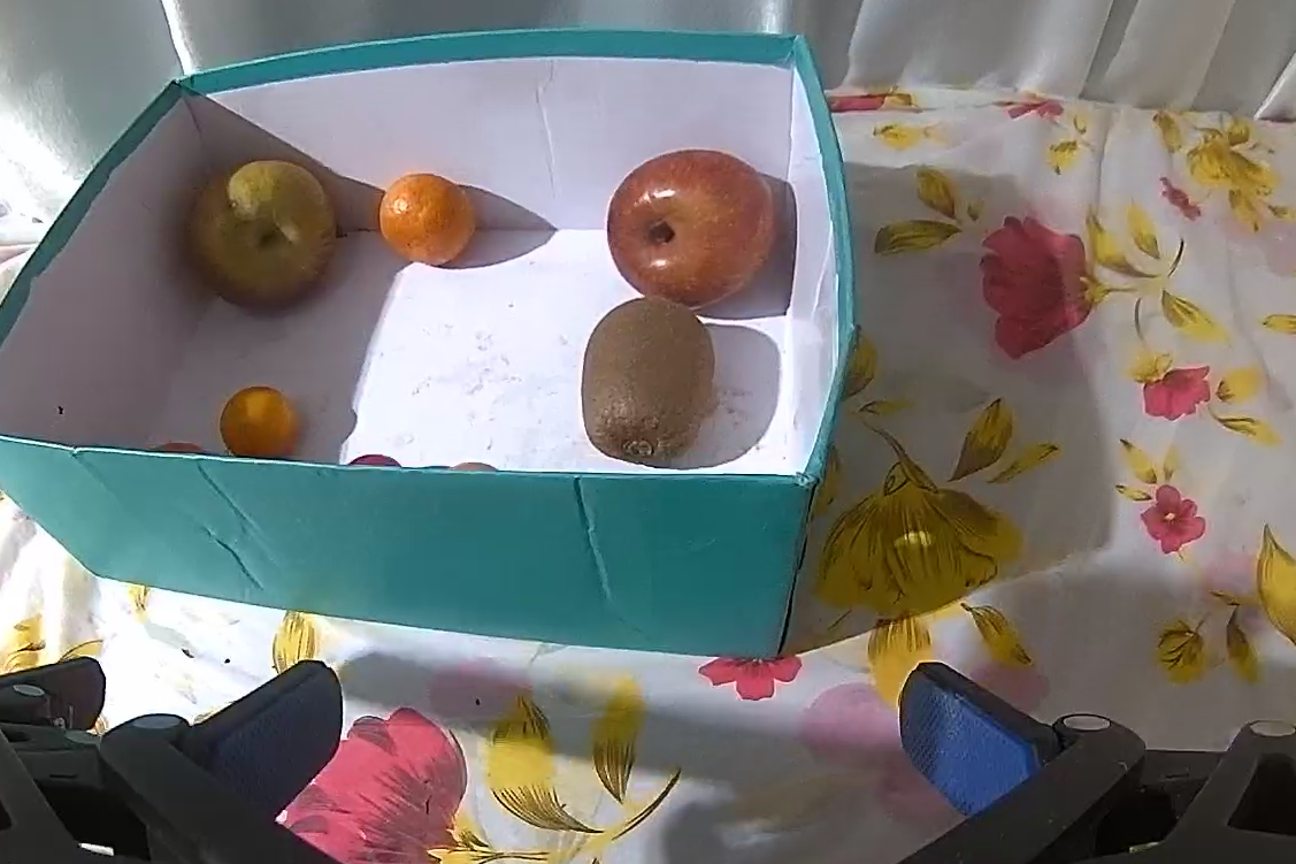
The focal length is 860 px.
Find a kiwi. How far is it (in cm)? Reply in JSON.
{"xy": [646, 380], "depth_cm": 30.0}
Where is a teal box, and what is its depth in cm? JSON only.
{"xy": [422, 540], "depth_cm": 22.6}
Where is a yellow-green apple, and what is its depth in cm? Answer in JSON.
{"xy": [261, 234], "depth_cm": 34.7}
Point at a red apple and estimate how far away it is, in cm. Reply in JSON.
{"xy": [690, 226], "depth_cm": 31.7}
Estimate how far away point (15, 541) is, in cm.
32.4
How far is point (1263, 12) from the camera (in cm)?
35.8
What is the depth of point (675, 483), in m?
0.188
